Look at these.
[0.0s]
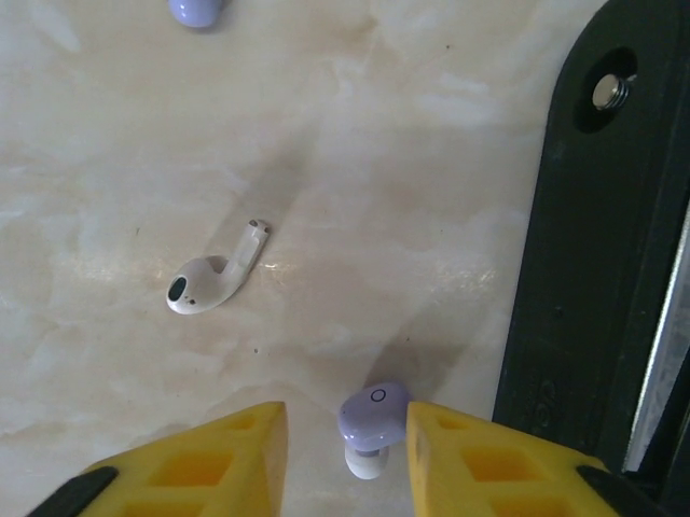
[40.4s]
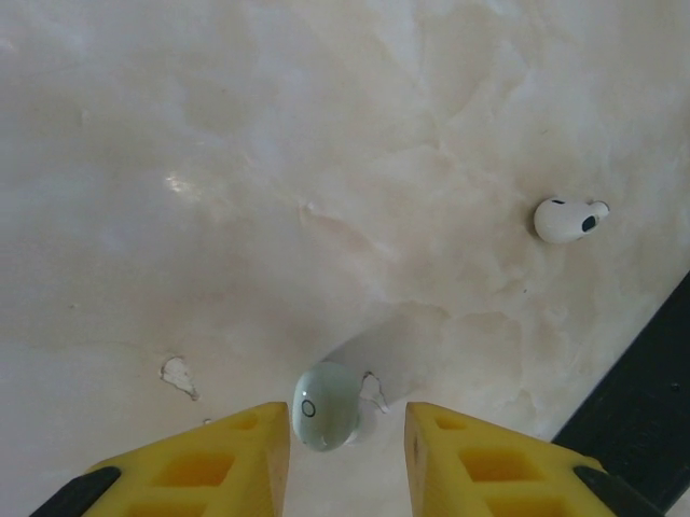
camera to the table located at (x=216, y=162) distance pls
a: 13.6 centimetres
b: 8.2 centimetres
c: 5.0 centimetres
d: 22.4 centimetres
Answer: b
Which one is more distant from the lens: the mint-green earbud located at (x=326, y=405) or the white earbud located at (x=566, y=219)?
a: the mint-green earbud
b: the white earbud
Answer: b
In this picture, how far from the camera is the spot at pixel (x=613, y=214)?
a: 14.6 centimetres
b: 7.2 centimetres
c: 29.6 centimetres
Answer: a
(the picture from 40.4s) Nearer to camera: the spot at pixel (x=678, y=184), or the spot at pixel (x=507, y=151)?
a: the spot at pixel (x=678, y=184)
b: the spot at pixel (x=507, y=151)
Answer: b
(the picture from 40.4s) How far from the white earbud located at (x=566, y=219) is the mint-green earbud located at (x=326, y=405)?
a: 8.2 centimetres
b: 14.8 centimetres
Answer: a
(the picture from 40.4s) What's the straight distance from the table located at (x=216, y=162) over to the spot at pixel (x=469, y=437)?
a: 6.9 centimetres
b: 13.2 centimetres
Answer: a
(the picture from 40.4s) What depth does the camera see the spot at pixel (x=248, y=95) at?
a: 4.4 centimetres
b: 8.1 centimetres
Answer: b
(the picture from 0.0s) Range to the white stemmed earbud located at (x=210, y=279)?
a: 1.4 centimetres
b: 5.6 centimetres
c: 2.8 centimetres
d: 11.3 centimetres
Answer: d
